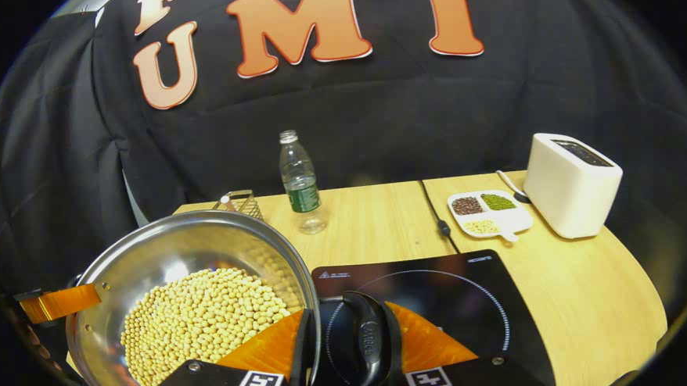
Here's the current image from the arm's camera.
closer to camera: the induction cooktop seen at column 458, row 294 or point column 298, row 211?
the induction cooktop seen at column 458, row 294
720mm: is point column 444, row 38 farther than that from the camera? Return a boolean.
false
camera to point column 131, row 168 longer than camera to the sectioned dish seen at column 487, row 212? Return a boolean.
true
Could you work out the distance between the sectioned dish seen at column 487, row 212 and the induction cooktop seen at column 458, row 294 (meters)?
0.252m
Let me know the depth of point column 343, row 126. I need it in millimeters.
634mm
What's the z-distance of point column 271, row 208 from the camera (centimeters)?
63.2cm
